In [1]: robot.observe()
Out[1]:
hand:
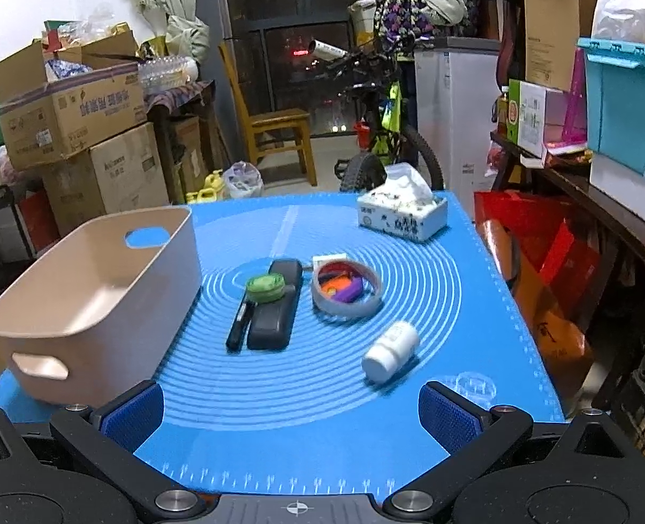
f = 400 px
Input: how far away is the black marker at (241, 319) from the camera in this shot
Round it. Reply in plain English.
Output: I'd estimate 47 centimetres.
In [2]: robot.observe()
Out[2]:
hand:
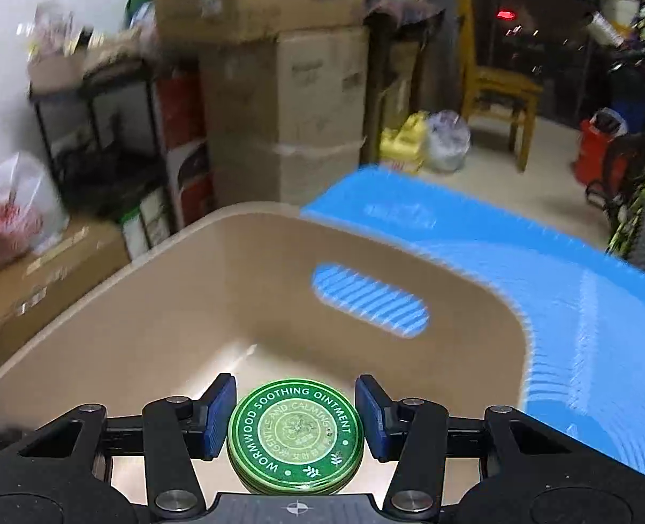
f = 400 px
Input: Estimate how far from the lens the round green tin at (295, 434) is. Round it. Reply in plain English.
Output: Estimated at 11 centimetres.
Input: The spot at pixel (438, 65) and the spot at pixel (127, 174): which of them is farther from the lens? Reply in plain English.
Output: The spot at pixel (438, 65) is deeper.
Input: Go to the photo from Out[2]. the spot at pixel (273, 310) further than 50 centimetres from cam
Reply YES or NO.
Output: NO
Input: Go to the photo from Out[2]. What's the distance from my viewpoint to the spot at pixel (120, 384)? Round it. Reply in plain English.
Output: Roughly 21 centimetres from the viewpoint.
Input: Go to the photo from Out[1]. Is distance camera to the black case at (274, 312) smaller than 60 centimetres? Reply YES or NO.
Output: YES
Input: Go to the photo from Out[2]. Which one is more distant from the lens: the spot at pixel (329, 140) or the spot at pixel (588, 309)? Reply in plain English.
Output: I think the spot at pixel (329, 140).
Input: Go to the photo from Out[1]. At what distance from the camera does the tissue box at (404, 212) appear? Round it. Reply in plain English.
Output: Roughly 63 centimetres.
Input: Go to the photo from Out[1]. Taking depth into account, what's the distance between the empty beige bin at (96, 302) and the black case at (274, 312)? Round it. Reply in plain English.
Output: I'd say 31 centimetres.
